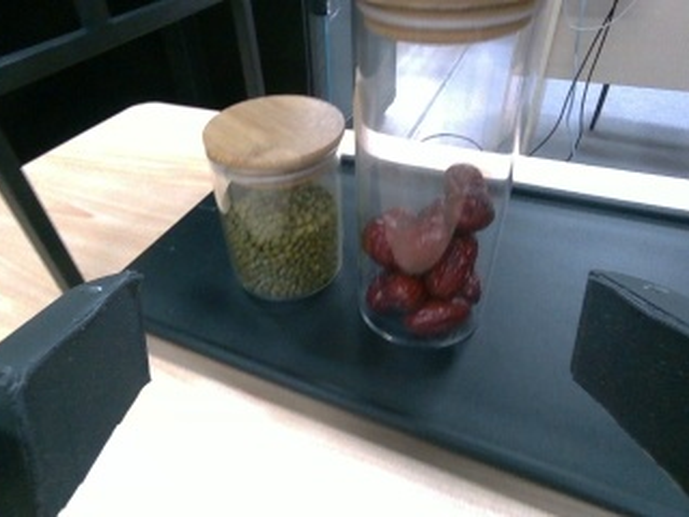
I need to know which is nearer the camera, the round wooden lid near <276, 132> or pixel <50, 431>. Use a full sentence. Between the round wooden lid near <276, 132> and pixel <50, 431>, the one more in the foreground is pixel <50, 431>.
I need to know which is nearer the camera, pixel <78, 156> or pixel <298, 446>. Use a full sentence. Between pixel <78, 156> and pixel <298, 446>, the one more in the foreground is pixel <298, 446>.
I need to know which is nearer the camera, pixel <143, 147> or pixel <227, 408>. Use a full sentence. Between pixel <143, 147> and pixel <227, 408>, the one more in the foreground is pixel <227, 408>.
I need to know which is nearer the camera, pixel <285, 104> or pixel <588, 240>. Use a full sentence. Between pixel <285, 104> and pixel <588, 240>, the one more in the foreground is pixel <285, 104>.
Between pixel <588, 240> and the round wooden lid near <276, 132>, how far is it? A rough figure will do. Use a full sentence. The round wooden lid near <276, 132> and pixel <588, 240> are 19 cm apart.
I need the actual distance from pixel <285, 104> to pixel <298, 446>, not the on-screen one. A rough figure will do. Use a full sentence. Taking depth into account, pixel <285, 104> and pixel <298, 446> are 16 cm apart.
